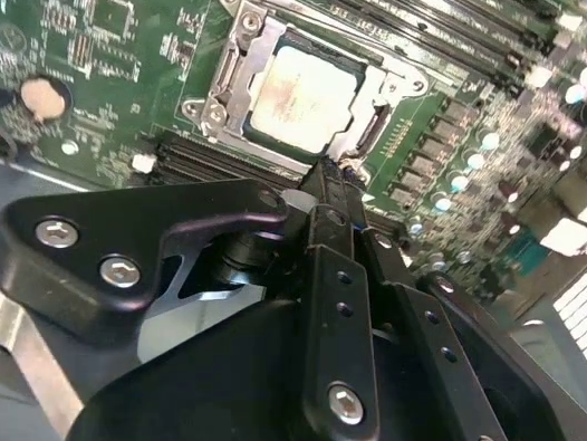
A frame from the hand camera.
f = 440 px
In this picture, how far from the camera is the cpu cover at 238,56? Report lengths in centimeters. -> 19.5 cm.
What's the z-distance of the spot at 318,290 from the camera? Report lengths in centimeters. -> Close to 8.4 cm.
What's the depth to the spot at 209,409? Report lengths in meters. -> 0.061 m, roughly.
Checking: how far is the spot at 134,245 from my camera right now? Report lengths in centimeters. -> Its depth is about 7.7 cm.
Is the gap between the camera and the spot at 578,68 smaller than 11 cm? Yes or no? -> no
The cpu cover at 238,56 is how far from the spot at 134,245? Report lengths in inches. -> Close to 5.6 in.
